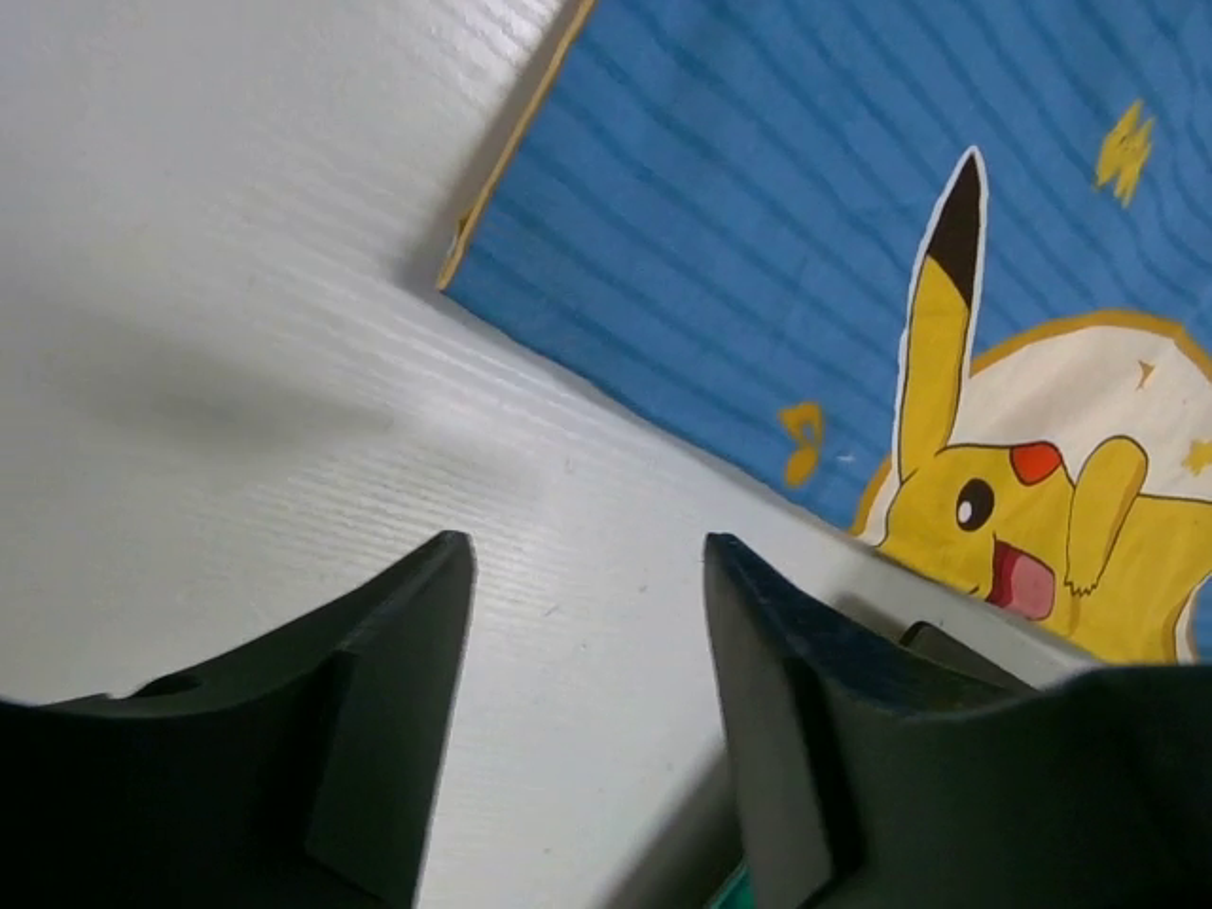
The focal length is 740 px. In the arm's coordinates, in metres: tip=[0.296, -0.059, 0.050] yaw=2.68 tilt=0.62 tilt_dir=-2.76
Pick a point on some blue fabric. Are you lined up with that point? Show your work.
Blue fabric: at (701, 228)
Spot straight below the gripper: (519, 469)
Gap right in the picture ≈ 0.047 m
Gap up in the picture ≈ 0.054 m
Picture right, in the arm's axes = (cos(yaw), sin(yaw)) = (cos(2.68), sin(2.68)) = (-0.895, 0.445)
Picture up, in the arm's axes = (-sin(yaw), cos(yaw)) = (-0.445, -0.895)
Move = gap right × picture right + gap up × picture up = 0.047 × (-0.895, 0.445) + 0.054 × (-0.445, -0.895) = (-0.066, -0.027) m
Target = tip + move = (0.296, -0.059) + (-0.066, -0.027) = (0.230, -0.086) m
Length of the move = √((-0.066)² + (-0.027)²) = 0.071 m
Lined up (within 0.02 m)? 0.071 ≥ 0.02, so no
